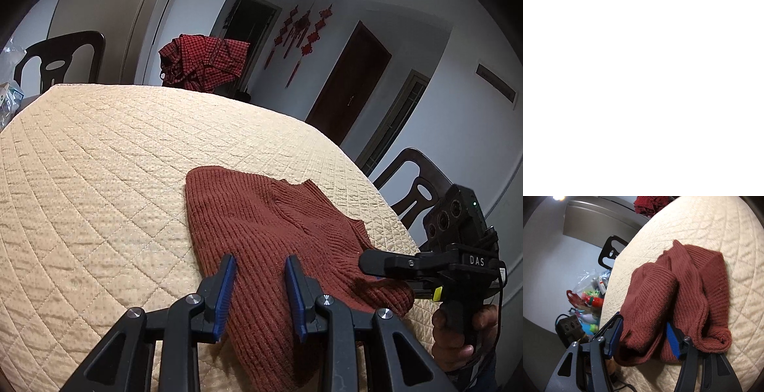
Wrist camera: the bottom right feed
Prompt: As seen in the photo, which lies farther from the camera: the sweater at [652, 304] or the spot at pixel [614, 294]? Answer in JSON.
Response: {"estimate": "spot at pixel [614, 294]"}

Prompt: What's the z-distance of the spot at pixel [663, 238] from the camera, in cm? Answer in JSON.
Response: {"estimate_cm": 22.1}

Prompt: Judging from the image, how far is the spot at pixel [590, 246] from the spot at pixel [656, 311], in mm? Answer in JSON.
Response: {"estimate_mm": 1449}

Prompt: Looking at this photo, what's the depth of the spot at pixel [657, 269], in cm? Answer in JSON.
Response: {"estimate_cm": 13.1}

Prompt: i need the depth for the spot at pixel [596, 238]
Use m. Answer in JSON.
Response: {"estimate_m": 0.985}

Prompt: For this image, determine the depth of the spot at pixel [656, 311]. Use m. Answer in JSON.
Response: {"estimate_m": 0.106}

